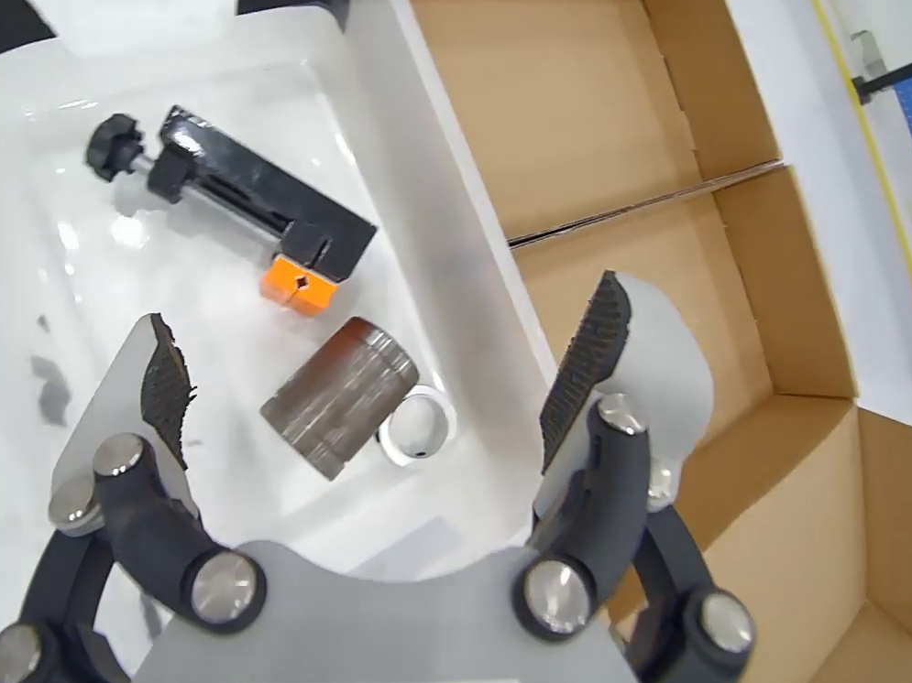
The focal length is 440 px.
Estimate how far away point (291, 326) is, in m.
0.26
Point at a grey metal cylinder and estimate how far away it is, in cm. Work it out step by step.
Location: (349, 386)
Edges: (293, 447), (396, 342)
Apparent span = √((396 − 293)² + (447 − 342)²) = 147 px
True span ≈ 6.9 cm
Depth = focal length × true span ÷ apparent span = 440 × 6.9 ÷ 147 = 20.7 cm
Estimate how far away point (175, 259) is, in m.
0.24
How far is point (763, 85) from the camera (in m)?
1.41
